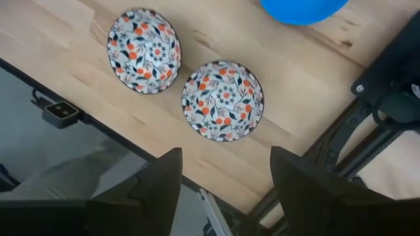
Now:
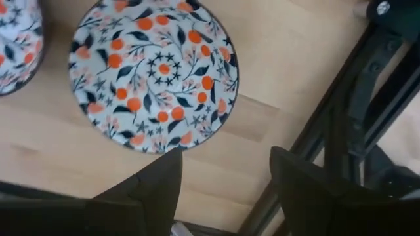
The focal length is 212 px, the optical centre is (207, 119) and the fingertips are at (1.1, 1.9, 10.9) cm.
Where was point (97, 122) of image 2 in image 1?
[187, 116]
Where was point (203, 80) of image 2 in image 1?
[246, 106]
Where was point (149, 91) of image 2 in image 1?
[215, 105]
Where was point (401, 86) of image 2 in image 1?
[375, 139]
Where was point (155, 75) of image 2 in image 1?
[220, 97]
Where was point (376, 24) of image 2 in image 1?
[359, 96]
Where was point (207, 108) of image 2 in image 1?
[244, 122]
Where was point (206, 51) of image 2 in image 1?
[251, 91]
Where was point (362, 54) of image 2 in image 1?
[348, 112]
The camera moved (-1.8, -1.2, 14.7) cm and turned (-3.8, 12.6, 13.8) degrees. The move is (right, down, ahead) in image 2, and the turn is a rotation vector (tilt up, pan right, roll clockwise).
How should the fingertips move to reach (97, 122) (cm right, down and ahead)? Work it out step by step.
Match in image 1: (187, 116)
Lens distortion: small
Without the rotation = (187, 116) rotated by (3.8, -12.6, -13.8) degrees = (137, 112)
Disparity in x = 137 - 97 = 40 px
Pixels from centre = 137 - 207 = -70 px
Depth = (focal length · move right - pixels from centre · move ahead) / disparity = (212 · (-1.8) - (-70) · 14.7) / 40 = (-381.6 - (-1029)) / 40 = 647.4 / 40 = 16.2 cm
Right of the camera = (x - centre x) · depth / focal length = (97 - 207) · 16.2 / 212 = -8.4 cm
Down from the camera = (y - centre y) · depth / focal length = (122 - 119) · 16.2 / 212 = 0.2 cm
From the fingertips = (right, down, depth) - fingertips = (-8.4, 0.2, 16.2) - (1.1, 1.9, 10.9) = (-9.5, -1.7, 5.3) cm
Between the fingers? no
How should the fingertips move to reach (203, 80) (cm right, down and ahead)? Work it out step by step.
Match in image 1: (246, 106)
Lens distortion: small
Without the rotation = (246, 106) rotated by (3.8, -12.6, -13.8) degrees = (194, 89)
Disparity in x = 194 - 203 = -9 px, too small to triangulate
Depth ≈ 18.8 cm
Right of the camera = (x - centre x) · depth / focal length = (203 - 207) · 18.8 / 212 = -0.4 cm
Down from the camera = (y - centre y) · depth / focal length = (80 - 119) · 18.8 / 212 = -3.5 cm
From the fingertips = (right, down, depth) - fingertips = (-0.4, -3.5, 18.8) - (1.1, 1.9, 10.9) = (-1.5, -5.4, 7.9) cm
Between the fingers? no
